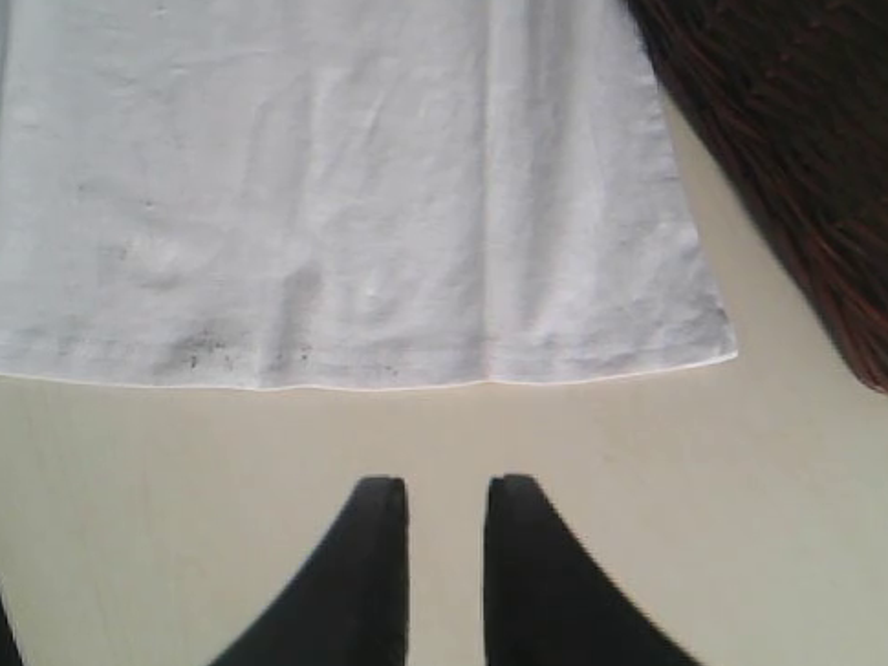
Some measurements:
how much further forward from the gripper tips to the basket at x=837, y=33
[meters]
Around 0.263 meters forward.

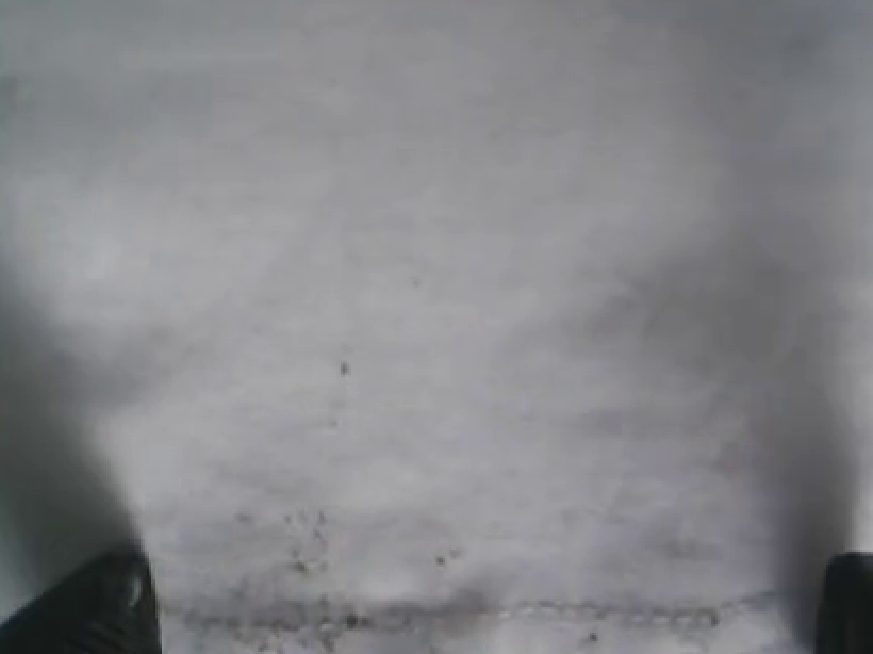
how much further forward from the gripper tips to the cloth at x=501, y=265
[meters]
Around 0.006 meters forward.

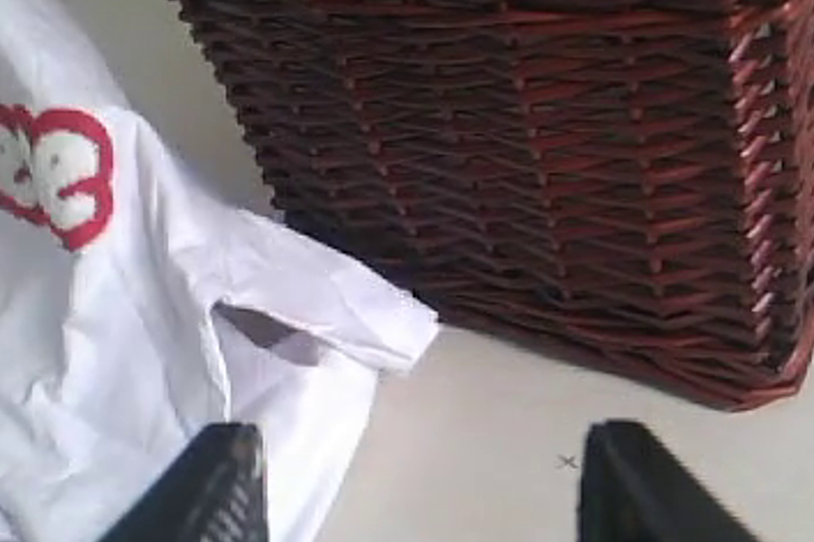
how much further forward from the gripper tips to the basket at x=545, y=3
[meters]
Around 0.292 meters forward.

